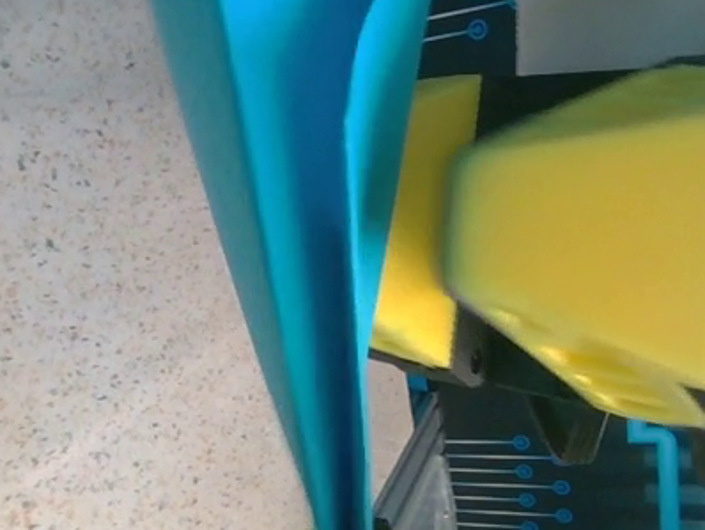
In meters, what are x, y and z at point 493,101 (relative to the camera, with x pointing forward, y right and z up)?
(0.135, 0.027, 0.031)

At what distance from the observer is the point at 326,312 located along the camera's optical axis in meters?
0.064

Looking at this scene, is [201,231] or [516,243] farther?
[201,231]

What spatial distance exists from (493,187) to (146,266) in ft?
0.890

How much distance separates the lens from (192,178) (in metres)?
0.362

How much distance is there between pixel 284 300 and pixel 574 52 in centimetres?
11.4

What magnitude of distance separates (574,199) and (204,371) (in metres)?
0.308

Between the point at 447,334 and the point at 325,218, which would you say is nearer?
the point at 325,218

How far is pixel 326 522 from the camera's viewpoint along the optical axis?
6.4 cm

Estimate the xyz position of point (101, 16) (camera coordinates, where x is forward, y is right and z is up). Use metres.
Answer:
(0.308, -0.111, 0.109)

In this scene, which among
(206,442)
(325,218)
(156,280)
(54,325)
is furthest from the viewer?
(206,442)

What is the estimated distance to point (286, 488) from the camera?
1.410ft

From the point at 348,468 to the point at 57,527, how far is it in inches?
9.46

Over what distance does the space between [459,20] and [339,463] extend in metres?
0.632

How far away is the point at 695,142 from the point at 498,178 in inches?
0.88

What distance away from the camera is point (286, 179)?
0.062 m

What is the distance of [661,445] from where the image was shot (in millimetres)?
666

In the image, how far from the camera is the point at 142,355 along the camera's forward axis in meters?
0.314

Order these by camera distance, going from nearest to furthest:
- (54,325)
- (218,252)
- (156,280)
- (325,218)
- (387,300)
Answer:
1. (325,218)
2. (387,300)
3. (54,325)
4. (156,280)
5. (218,252)

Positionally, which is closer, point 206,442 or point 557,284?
point 557,284

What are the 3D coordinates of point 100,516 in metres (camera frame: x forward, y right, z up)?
(0.280, -0.106, -0.105)

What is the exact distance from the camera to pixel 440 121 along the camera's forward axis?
0.123 meters

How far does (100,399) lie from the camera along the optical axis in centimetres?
28.7
